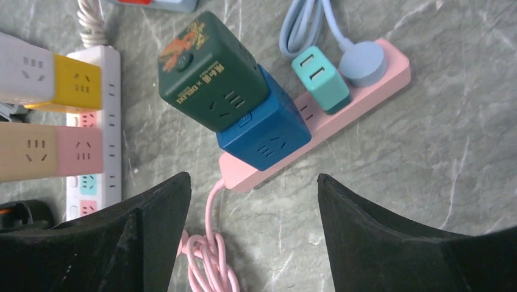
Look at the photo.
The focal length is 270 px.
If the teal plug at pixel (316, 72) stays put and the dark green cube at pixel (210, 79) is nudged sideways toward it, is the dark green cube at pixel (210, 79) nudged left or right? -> Right
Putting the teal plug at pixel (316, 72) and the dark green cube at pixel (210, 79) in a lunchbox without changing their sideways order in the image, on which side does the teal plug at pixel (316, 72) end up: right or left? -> Right
